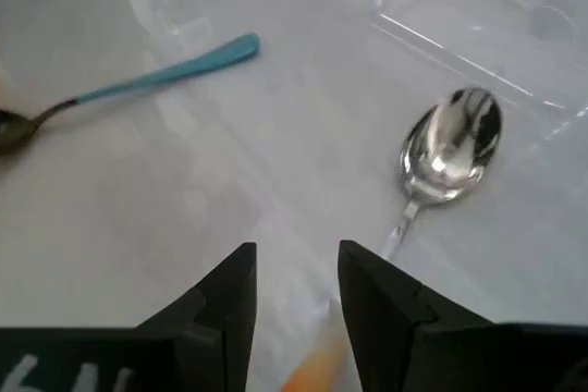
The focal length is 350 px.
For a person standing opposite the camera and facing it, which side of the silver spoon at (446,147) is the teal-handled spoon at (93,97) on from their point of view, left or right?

right

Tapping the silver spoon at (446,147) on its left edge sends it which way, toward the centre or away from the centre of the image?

away from the centre

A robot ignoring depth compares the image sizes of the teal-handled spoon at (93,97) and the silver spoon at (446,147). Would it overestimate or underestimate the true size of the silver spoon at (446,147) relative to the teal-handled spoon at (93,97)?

overestimate

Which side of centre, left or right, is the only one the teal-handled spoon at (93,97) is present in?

left

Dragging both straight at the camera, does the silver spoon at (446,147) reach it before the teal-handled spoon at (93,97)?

yes

